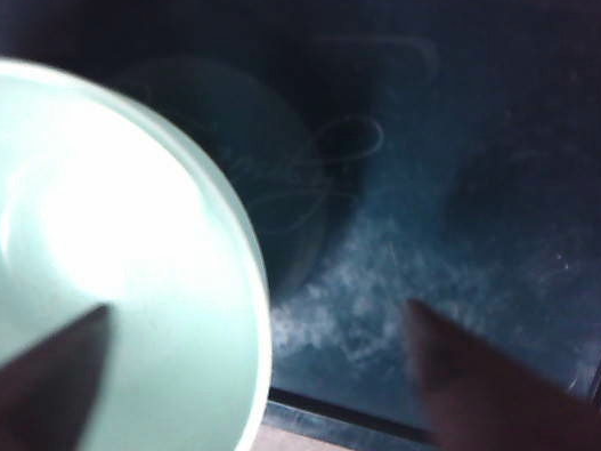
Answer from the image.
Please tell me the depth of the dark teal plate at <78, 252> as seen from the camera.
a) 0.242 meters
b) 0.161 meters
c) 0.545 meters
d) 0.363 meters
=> b) 0.161 meters
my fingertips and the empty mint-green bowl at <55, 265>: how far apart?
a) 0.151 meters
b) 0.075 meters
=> b) 0.075 meters
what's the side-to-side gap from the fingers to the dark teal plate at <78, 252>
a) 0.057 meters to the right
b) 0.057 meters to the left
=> b) 0.057 meters to the left
